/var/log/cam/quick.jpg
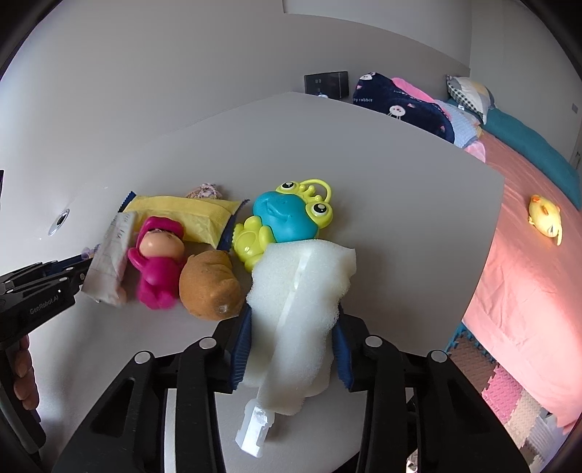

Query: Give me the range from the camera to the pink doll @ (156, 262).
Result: 12.1 cm.
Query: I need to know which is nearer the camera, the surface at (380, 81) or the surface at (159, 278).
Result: The surface at (159, 278).
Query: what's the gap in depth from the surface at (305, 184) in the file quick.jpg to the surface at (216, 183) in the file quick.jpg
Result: 5.7 cm.
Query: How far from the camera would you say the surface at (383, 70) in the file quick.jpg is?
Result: 58.6 cm.
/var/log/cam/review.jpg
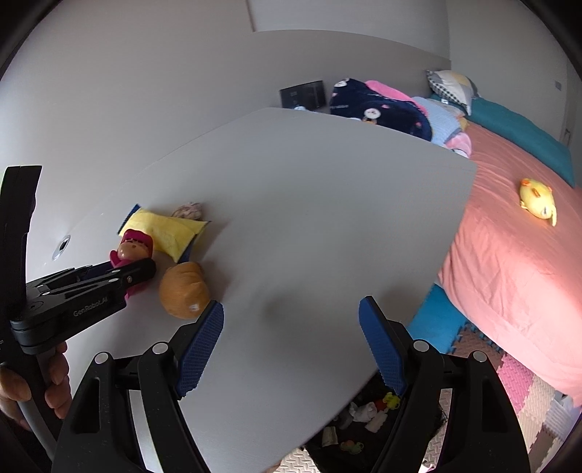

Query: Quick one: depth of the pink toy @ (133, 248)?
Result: 16.0 cm.
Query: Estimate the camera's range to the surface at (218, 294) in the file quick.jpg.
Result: 11.0 cm.
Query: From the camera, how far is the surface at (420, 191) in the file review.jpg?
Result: 20.4 cm.
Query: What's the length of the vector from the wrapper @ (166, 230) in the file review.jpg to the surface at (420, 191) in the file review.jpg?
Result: 25.4 cm.
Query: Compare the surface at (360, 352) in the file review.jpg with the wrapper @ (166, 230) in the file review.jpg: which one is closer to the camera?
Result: The surface at (360, 352) in the file review.jpg.
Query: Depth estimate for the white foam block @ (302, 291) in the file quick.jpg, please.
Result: 10.0 cm.
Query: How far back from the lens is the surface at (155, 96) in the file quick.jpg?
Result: 28.4 cm.
